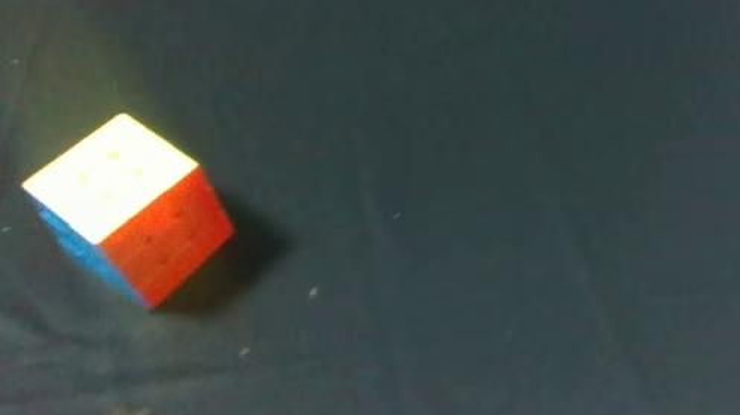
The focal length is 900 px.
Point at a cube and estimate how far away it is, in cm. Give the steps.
Location: (127, 204)
Edge pixels: (74, 146), (192, 273)
Apparent span = √((192 − 74)² + (273 − 146)²) = 173 px
Real span ≈ 7.9 cm
Distance from the camera = focal length × real span ÷ apparent span = 900 × 7.9 ÷ 173 = 41.1 cm
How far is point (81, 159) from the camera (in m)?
0.420
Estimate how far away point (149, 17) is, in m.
0.579
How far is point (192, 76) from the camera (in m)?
0.541
